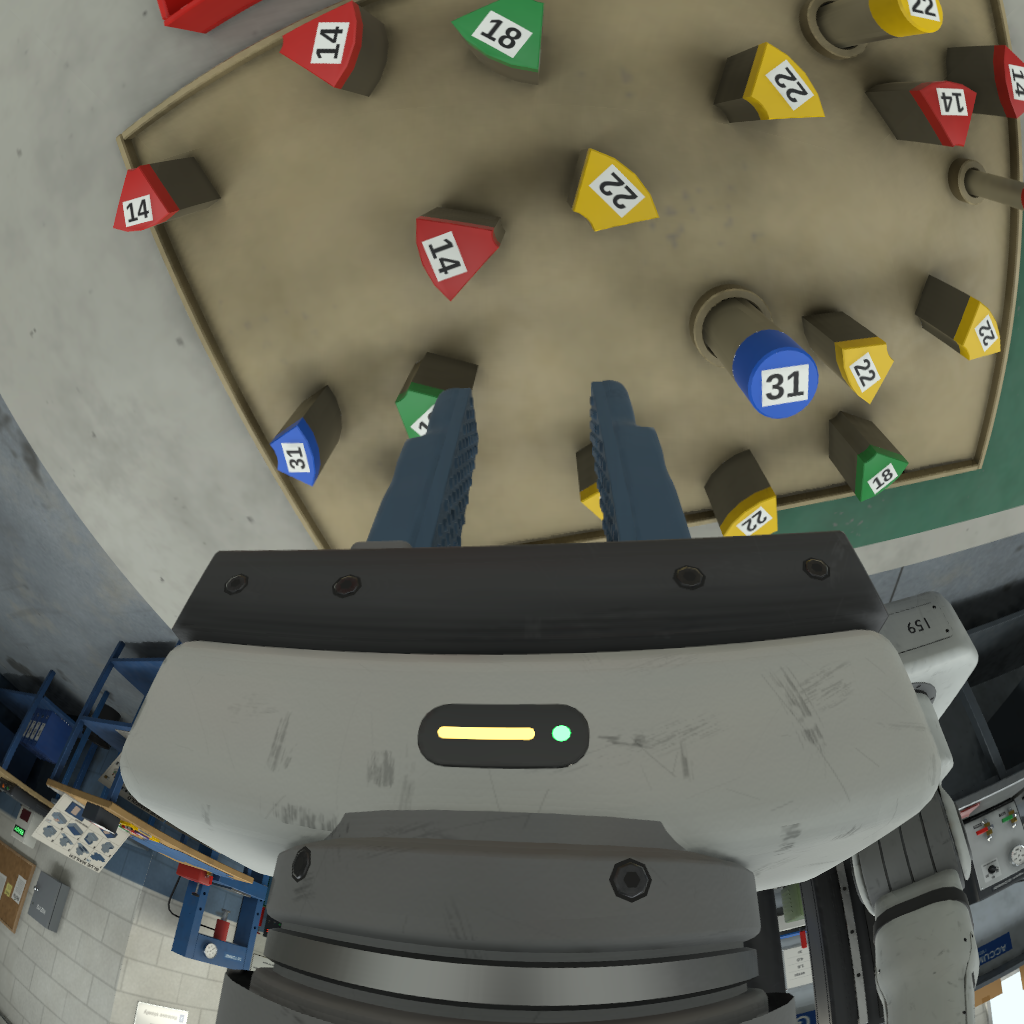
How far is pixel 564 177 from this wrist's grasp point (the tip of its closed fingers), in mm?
121

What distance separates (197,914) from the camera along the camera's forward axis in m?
1.86

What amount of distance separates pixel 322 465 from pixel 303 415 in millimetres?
32

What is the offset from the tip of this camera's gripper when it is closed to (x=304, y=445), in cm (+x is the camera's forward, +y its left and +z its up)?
(7.4, 10.6, 0.0)

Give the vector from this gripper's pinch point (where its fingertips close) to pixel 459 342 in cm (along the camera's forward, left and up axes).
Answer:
(8.7, 3.3, 5.3)

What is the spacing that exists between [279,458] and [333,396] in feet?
0.16

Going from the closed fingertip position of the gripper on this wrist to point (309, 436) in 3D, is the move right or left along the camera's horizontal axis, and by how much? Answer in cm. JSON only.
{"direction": "left", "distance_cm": 10.4}

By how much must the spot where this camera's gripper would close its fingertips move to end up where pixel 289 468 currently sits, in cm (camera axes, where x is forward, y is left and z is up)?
(8.2, 11.8, -1.0)

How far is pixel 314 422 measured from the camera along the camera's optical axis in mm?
243

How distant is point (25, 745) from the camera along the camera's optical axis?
2.38m

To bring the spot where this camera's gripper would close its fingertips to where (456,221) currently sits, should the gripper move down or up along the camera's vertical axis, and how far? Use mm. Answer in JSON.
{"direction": "up", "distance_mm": 79}

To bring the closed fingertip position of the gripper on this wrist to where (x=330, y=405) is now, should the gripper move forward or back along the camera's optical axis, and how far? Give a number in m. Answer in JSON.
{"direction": "forward", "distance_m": 0.100}

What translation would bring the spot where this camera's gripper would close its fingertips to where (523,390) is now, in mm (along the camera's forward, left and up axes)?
(102, 1, 31)

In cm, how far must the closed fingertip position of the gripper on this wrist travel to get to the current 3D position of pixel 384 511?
6.9

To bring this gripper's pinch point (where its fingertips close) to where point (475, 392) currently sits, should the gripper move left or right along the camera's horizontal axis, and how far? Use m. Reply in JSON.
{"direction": "left", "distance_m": 0.025}

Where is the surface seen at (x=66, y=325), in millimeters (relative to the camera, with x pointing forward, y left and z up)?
(239, 295, 123)

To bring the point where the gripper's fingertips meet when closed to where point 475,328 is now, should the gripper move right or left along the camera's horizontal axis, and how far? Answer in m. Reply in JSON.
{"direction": "left", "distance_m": 0.024}

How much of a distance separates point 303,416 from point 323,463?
3.3cm

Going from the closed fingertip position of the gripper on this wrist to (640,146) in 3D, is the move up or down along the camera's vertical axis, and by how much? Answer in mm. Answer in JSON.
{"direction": "up", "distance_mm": 127}

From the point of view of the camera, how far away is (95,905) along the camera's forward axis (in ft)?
5.69
